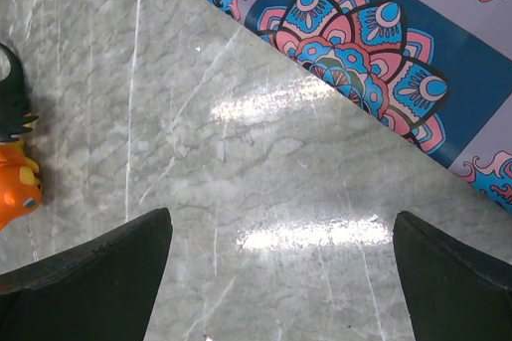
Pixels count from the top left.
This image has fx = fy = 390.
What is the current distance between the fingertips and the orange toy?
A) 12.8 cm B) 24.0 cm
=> B)
